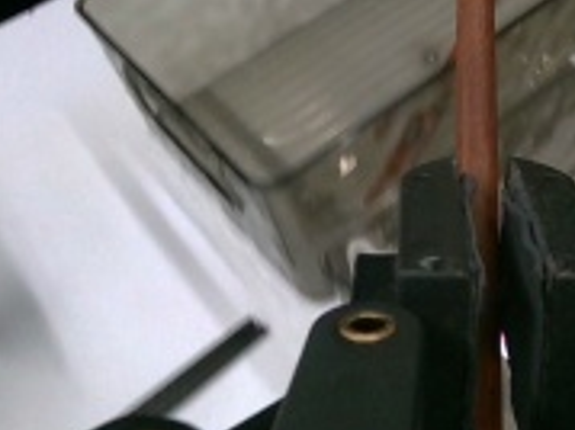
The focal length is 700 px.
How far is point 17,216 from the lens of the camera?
0.353 metres

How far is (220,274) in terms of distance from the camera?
30.2 cm

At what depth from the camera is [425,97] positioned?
9.25 inches

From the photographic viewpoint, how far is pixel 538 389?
7.2 centimetres

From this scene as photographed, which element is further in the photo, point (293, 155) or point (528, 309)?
point (293, 155)

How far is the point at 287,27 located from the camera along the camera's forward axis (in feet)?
1.254

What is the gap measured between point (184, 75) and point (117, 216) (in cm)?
8.1

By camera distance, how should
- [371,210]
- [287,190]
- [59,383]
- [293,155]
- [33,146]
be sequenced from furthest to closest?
[33,146]
[293,155]
[59,383]
[371,210]
[287,190]

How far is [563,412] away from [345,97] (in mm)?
282

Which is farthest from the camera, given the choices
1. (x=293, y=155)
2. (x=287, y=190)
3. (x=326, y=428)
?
(x=293, y=155)

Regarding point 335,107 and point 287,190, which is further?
point 335,107

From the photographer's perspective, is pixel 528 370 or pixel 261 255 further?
pixel 261 255

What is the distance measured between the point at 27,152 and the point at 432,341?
0.341m

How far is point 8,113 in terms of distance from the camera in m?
0.401

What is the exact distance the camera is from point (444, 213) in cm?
8.2

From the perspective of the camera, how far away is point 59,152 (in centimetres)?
37.2

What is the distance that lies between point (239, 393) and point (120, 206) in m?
0.116

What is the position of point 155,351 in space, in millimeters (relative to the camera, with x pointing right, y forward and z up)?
(-49, 288, -52)

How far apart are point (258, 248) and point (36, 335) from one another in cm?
9.5

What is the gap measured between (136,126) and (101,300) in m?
0.100

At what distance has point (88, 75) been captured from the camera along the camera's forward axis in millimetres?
406

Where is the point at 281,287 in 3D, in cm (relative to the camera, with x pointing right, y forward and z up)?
(-0.1, 29.0, -2.9)

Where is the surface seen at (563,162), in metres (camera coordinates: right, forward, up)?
(0.108, 0.260, 0.020)
